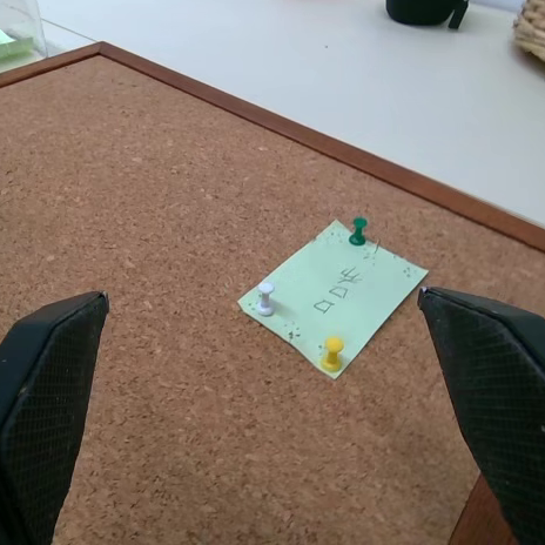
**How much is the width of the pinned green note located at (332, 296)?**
2.0 in.

